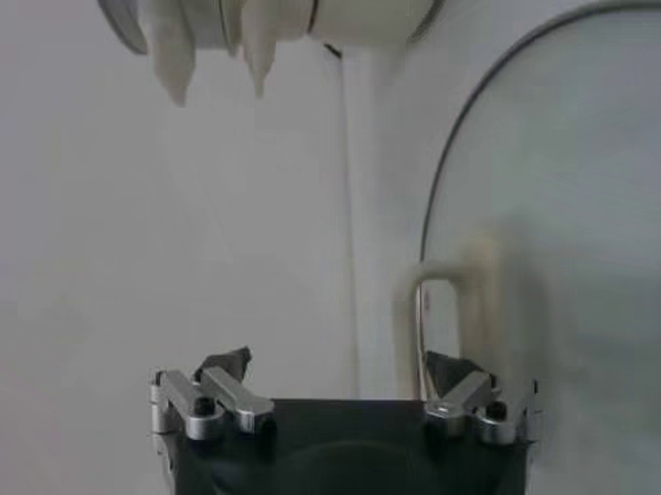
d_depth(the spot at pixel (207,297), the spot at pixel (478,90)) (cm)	33.0
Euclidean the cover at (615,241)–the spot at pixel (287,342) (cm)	48.3
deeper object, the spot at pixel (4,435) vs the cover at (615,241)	spot at pixel (4,435)
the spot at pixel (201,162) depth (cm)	60.3
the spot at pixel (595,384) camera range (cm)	18.3
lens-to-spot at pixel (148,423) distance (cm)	57.0
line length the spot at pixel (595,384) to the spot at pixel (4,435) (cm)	65.8
